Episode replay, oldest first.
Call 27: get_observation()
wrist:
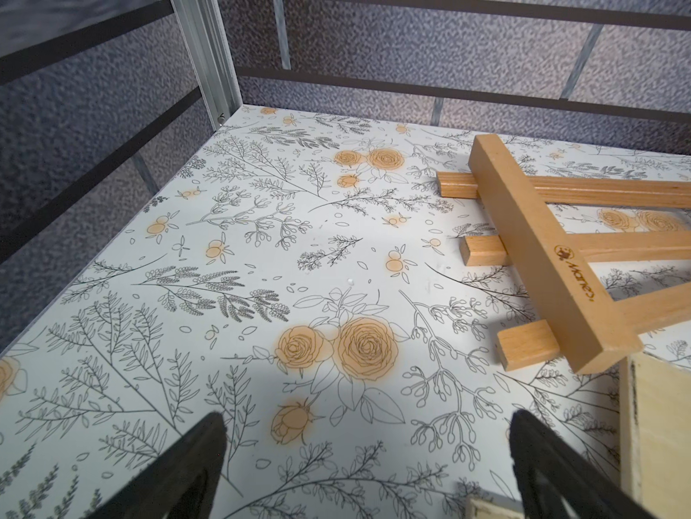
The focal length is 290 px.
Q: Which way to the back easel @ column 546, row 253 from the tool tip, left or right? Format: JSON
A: {"estimate": "right"}
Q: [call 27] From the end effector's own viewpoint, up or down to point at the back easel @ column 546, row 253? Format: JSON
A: {"estimate": "up"}
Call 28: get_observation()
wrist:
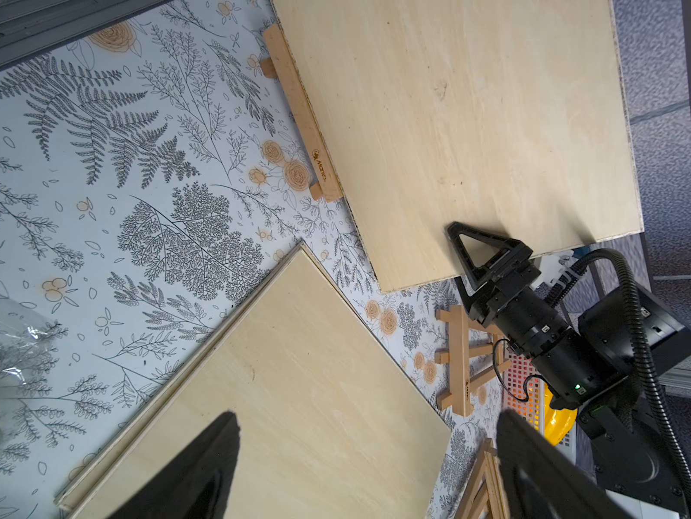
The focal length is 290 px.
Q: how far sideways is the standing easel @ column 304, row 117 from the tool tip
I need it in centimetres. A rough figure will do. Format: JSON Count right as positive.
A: {"right_cm": -7}
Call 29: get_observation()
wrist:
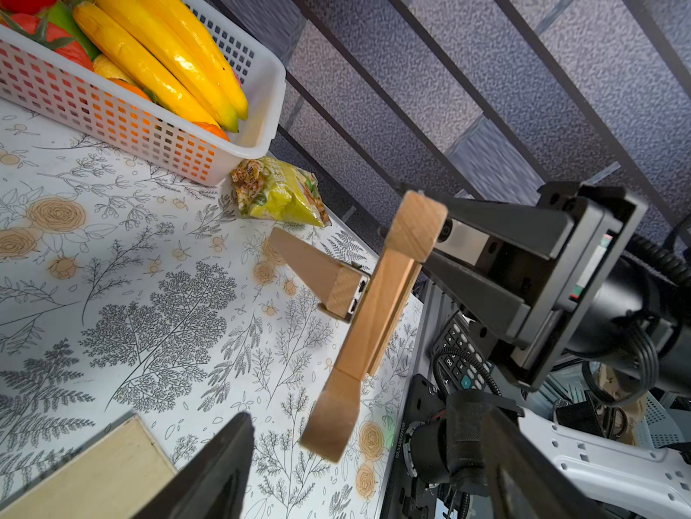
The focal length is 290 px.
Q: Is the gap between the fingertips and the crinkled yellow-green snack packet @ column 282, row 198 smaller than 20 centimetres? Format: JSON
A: {"estimate": false}
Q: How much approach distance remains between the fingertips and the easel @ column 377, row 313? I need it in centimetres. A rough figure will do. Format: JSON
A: {"estimate_cm": 4}
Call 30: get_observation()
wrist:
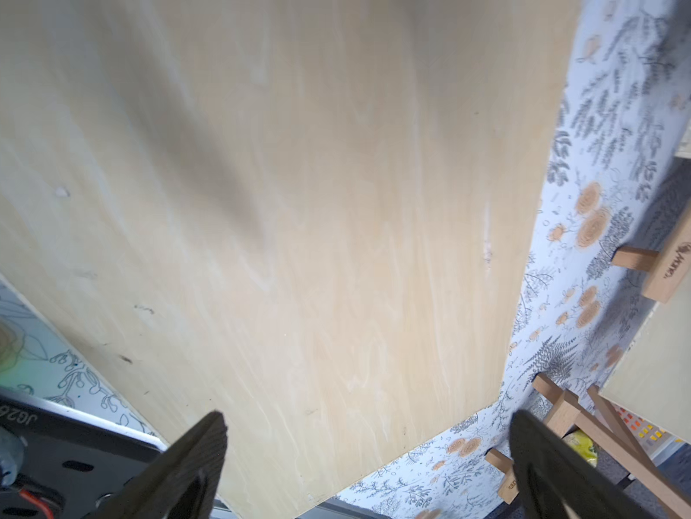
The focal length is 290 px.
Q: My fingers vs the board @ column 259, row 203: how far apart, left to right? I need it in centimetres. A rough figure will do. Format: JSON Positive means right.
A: {"right_cm": -5}
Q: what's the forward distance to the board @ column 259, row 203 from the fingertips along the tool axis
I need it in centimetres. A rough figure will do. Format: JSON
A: {"estimate_cm": 8}
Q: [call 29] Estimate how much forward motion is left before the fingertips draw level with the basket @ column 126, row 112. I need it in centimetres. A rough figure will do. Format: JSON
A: {"estimate_cm": 26}
